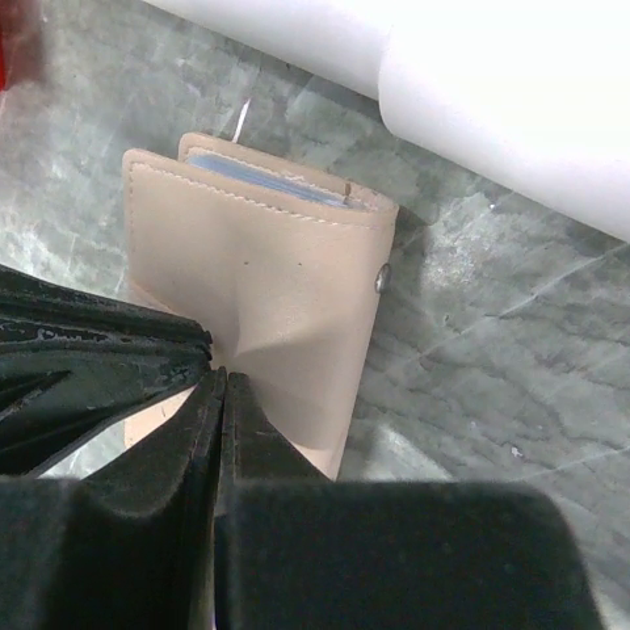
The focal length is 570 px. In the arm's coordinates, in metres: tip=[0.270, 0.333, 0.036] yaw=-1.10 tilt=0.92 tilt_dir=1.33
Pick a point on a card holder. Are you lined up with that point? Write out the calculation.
Card holder: pixel (260, 236)
Going straight down, the gripper lands at: (291, 356)
Error right in the picture ~ 0.008 m, after correcting for the viewing angle (in raw pixels, the point is left of the landing spot)
Error up in the picture ~ 0.040 m
Picture right, in the arm's axes = (cos(yaw), sin(yaw)) = (cos(-1.10), sin(-1.10)) = (0.454, -0.891)
Picture up, in the arm's axes = (-sin(yaw), cos(yaw)) = (0.891, 0.454)
Move = error right * picture right + error up * picture up = 0.008 * (0.454, -0.891) + 0.040 * (0.891, 0.454) = (0.039, 0.011) m
Target = tip + move = (0.270, 0.333) + (0.039, 0.011) = (0.309, 0.344) m
Distance to move = sqrt(0.039**2 + 0.011**2) = 0.041 m
Lined up (within 0.02 m)? 0.041 >= 0.02, so no
